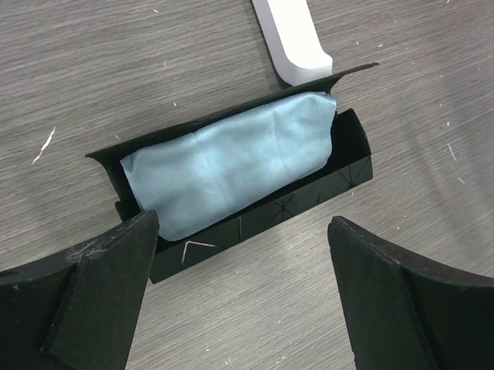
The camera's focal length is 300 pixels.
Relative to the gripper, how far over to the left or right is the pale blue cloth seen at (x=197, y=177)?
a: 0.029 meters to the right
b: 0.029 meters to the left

b

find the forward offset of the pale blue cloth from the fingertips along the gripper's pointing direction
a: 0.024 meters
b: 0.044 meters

b

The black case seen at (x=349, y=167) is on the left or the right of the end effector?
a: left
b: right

b

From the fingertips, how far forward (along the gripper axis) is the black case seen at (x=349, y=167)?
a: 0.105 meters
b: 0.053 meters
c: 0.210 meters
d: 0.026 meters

b

